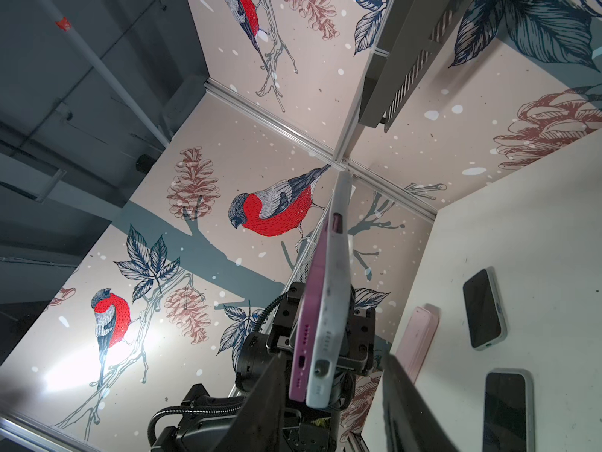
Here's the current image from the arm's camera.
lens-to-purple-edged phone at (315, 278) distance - 0.102 m
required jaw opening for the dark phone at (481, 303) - 0.067 m
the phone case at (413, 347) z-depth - 0.623 m
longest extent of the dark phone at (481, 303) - 0.143 m
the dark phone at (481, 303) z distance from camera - 0.504 m
